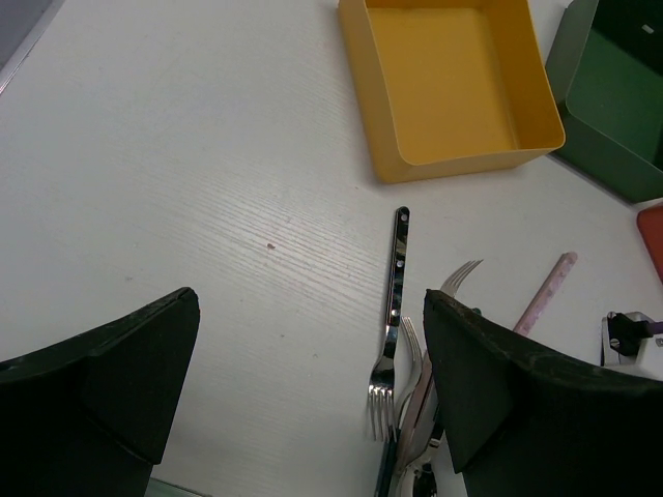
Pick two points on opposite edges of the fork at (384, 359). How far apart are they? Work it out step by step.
Physical size ≈ 18.4 cm
Opposite edges: (380, 440), (392, 239)
Apparent size = √((392 − 380)² + (440 − 239)²) = 201 px
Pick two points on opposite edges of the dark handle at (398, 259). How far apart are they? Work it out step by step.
Physical size ≈ 11.4 cm
Opposite edges: (392, 325), (403, 207)
Apparent size = √((403 − 392)² + (325 − 207)²) = 119 px
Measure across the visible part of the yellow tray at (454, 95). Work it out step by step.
Physical size ≈ 19.1 cm
Opposite edges: (358, 98), (539, 59)
Apparent size = √((539 − 358)² + (98 − 59)²) = 185 px
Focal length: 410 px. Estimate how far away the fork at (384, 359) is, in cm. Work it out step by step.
Depth = focal length × physical size ÷ apparent size = 410 × 18.4 ÷ 201 = 37.5 cm
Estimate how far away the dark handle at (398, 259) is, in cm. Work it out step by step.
Depth = focal length × physical size ÷ apparent size = 410 × 11.4 ÷ 119 = 39.3 cm
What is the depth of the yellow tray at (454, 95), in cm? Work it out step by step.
Depth = focal length × physical size ÷ apparent size = 410 × 19.1 ÷ 185 = 42.3 cm
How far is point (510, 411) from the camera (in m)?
0.08
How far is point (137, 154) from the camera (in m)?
0.35
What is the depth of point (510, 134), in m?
0.45
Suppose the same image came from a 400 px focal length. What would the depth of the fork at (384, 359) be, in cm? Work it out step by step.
Depth = focal length × physical size ÷ apparent size = 400 × 18.4 ÷ 201 = 36.6 cm
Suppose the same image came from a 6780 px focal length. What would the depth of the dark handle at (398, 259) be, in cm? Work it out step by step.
Depth = focal length × physical size ÷ apparent size = 6780 × 11.4 ÷ 119 = 649.5 cm
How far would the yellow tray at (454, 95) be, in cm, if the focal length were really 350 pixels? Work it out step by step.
Depth = focal length × physical size ÷ apparent size = 350 × 19.1 ÷ 185 = 36.1 cm
